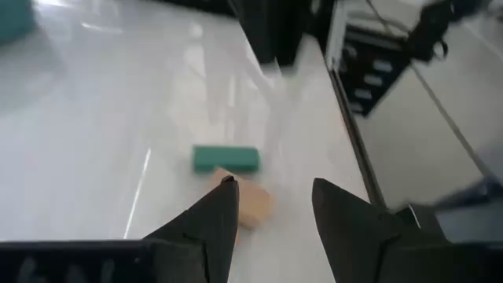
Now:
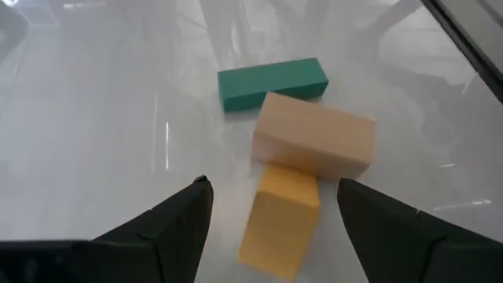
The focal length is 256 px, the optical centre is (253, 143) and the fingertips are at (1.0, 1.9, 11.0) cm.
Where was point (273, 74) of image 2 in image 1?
[228, 154]
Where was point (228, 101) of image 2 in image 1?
[196, 165]
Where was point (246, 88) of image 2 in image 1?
[209, 159]
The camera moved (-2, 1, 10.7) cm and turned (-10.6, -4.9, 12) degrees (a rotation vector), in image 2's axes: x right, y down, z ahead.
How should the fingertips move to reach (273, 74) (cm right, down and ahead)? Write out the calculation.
Same point in image 1: (228, 154)
Lens distortion: small
With the camera's turn undone = (228, 154) rotated by (10.6, 4.9, -12) degrees = (248, 109)
Parallax in y = 109 - 74 = 35 px
Pixels from centre = 109 - 143 = -34 px
Depth = (focal length * move down - pixels from centre * move ahead) / parallax = (256 * 1 - (-34) * 10.7) / 35 = (256 - (-363.8)) / 35 = 619.8 / 35 = 17.7 cm
Right of the camera = (x - centre x) * depth / focal length = (273 - 253) * 17.7 / 256 = 1.4 cm
Down from the camera = (y - centre y) * depth / focal length = (74 - 143) * 17.7 / 256 = -4.8 cm
Offset = (right, down, depth) - fingertips = (1.4, -4.8, 17.7) - (1.0, 1.9, 11.0) = (0.4, -6.7, 6.7) cm
If I closed now, would that point be between the fingertips? no
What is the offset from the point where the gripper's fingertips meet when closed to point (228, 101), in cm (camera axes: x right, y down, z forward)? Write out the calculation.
Same point in image 1: (196, 165)
Lens distortion: small
With the camera's turn undone = (196, 165) rotated by (10.6, 4.9, -12) degrees = (219, 127)
Parallax in y = 127 - 101 = 26 px
Pixels from centre = 127 - 143 = -16 px
Depth = (focal length * move down - pixels from centre * move ahead) / parallax = (256 * 1 - (-16) * 10.7) / 26 = (256 - (-171.2)) / 26 = 427.2 / 26 = 16.4 cm
Right of the camera = (x - centre x) * depth / focal length = (228 - 253) * 16.4 / 256 = -1.6 cm
Down from the camera = (y - centre y) * depth / focal length = (101 - 143) * 16.4 / 256 = -2.7 cm
Offset = (right, down, depth) - fingertips = (-1.6, -2.7, 16.4) - (1.0, 1.9, 11.0) = (-2.6, -4.6, 5.4) cm
If I closed now, would that point be between the fingertips? no
